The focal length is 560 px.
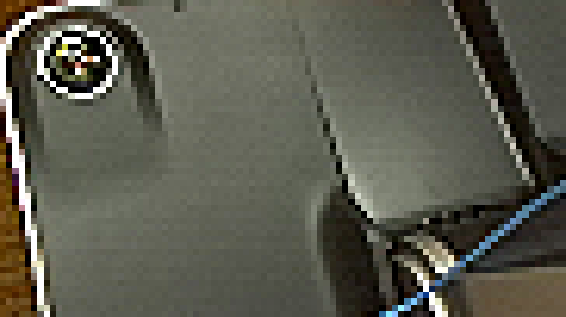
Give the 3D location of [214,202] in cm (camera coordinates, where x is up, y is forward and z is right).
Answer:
(-3.2, 42.0, -4.9)

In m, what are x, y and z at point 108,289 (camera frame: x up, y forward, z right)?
(-0.090, 0.396, -0.119)

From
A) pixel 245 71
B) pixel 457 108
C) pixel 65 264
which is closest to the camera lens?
pixel 65 264

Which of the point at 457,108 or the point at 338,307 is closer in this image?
the point at 338,307

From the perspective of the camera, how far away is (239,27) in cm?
46.4

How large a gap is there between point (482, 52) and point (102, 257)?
0.38 metres

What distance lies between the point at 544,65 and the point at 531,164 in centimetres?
9.7

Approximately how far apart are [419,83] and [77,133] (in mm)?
296

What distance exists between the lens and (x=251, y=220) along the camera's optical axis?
418 millimetres

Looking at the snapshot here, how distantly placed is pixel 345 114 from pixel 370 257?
0.445 ft

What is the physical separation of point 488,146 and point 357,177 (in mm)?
137

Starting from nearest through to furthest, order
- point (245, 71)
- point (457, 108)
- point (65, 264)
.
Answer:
point (65, 264) < point (245, 71) < point (457, 108)

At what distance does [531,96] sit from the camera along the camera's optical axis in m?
0.50

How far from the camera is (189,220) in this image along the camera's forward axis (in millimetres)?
414

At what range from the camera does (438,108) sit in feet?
1.69

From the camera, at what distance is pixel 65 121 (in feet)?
1.38

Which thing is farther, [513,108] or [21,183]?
[513,108]

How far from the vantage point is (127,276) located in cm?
39.9

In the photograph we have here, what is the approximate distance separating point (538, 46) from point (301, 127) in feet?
0.83

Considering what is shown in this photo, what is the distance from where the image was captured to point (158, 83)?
0.44m

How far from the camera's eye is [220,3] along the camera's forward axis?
468mm

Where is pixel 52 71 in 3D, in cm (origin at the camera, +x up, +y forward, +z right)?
(6.1, 42.4, -16.2)

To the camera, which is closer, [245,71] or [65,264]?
[65,264]
